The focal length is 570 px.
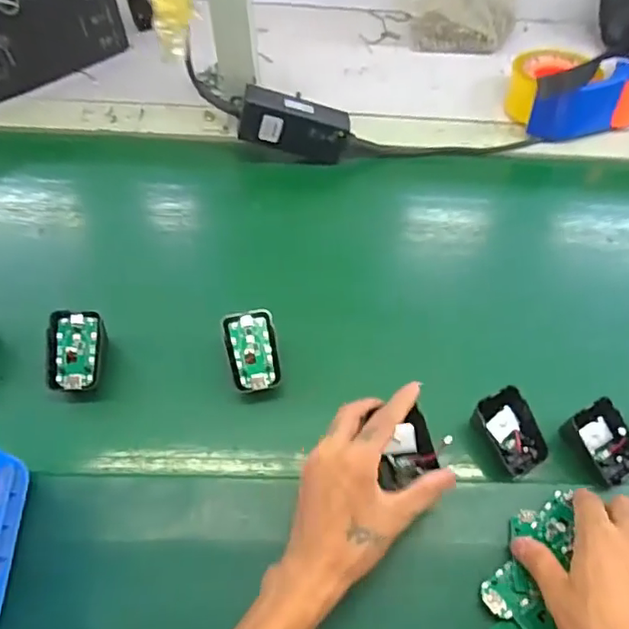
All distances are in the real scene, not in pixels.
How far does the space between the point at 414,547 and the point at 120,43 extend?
0.693m

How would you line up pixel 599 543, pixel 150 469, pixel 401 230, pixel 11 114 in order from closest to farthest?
pixel 599 543
pixel 150 469
pixel 11 114
pixel 401 230

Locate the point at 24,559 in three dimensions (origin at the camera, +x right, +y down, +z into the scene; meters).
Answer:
(-0.211, 0.181, 0.417)

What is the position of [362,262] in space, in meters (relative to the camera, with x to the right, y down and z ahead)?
(0.072, -0.073, 0.830)

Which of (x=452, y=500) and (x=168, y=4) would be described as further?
(x=452, y=500)

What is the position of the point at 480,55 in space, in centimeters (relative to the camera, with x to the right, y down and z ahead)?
(22.6, -34.5, 78.2)

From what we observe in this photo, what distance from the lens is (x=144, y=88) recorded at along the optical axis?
2.427 feet

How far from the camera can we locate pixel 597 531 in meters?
0.341

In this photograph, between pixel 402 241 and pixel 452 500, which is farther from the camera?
pixel 402 241

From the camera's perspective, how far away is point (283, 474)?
0.459 m

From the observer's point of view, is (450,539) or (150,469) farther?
(150,469)

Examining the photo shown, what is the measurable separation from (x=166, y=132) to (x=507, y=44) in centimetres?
49.1

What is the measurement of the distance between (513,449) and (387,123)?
40.1 cm

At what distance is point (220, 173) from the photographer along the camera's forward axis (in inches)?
29.86

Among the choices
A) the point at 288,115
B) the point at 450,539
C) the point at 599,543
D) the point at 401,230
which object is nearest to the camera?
the point at 599,543

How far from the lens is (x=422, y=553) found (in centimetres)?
41.7

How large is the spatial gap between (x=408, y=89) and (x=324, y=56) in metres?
0.126

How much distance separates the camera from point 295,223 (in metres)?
0.802

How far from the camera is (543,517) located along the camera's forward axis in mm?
423

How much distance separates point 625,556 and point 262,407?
0.586 meters

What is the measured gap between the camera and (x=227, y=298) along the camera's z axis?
0.807m

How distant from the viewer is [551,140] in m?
0.687

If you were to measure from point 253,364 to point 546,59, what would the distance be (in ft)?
1.749
